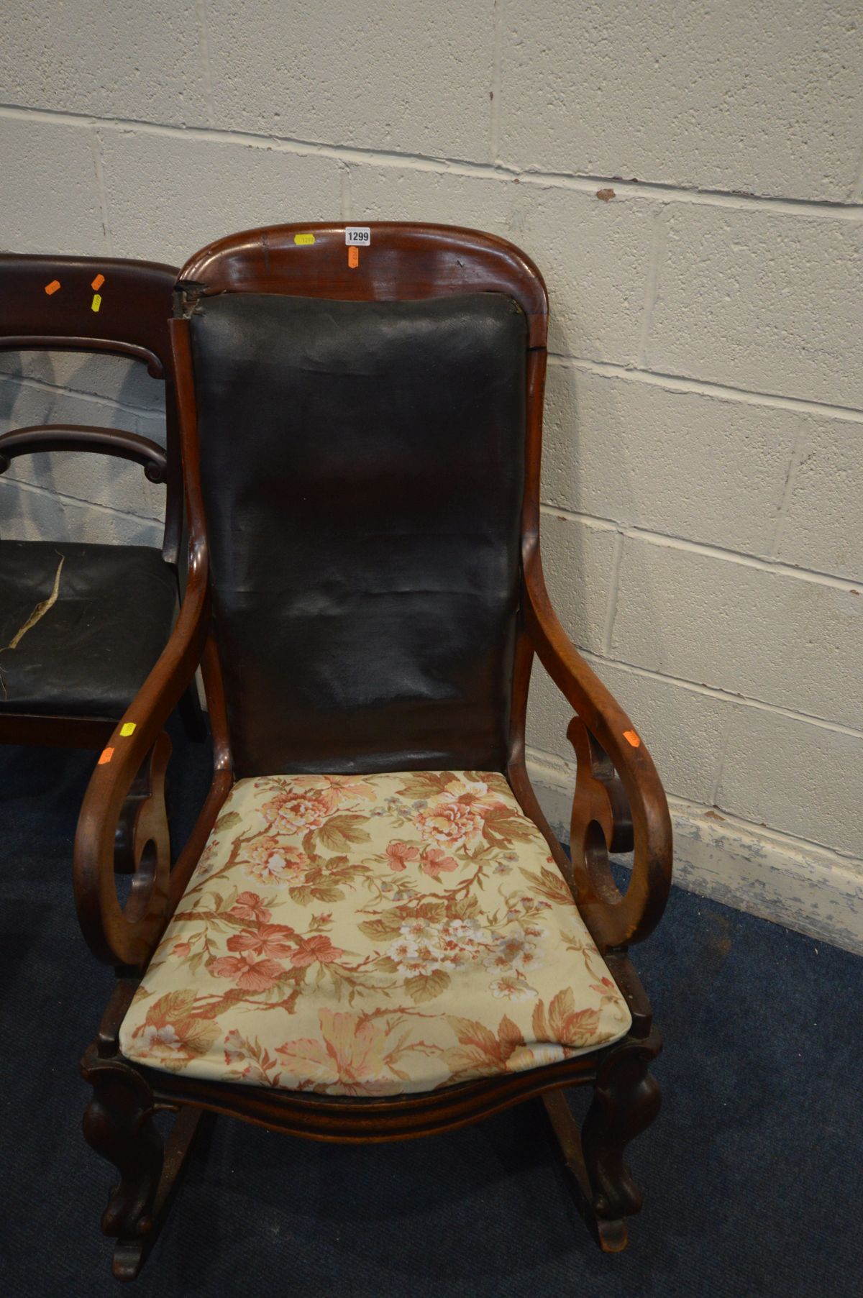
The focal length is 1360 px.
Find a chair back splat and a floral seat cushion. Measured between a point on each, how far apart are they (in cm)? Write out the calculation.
Chair back splat: pixel (364, 490), depth ≈ 165.4 cm
Floral seat cushion: pixel (374, 943), depth ≈ 149.6 cm
Gap in the image plane ≈ 51.7 cm
Depth gap = 165.4 - 149.6 = 15.8 cm
Distance = √(gap in the image plane² + depth gap²) = √(51.7² + 15.8²) = 54.1 cm
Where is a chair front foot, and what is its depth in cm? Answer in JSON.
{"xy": [615, 1131], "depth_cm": 149.8}
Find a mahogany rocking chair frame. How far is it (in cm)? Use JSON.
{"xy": [144, 822], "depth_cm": 148.6}
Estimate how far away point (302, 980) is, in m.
1.450
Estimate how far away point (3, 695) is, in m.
1.801
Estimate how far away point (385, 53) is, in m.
1.685
